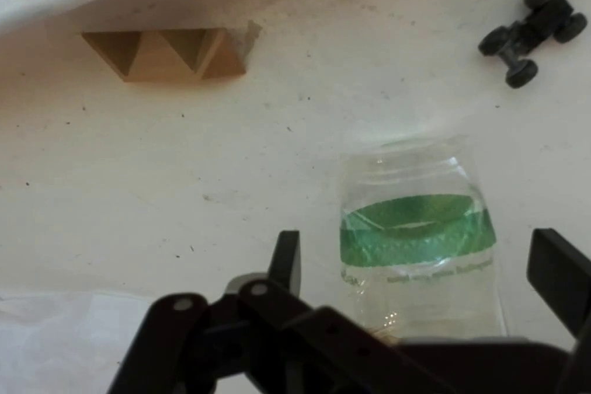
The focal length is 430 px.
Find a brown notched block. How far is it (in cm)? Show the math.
Pixel: (169, 54)
Edge pixels: (102, 57), (236, 53)
Size in the image = sqrt((236 - 102)**2 + (57 - 53)**2) = 134 px
Physical size ~ 5.8 cm
Depth = focal length * physical size / size in the image = 430 * 5.8 / 134 = 18.6 cm
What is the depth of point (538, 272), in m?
0.15
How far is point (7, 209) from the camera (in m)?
0.25
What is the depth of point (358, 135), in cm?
20.9
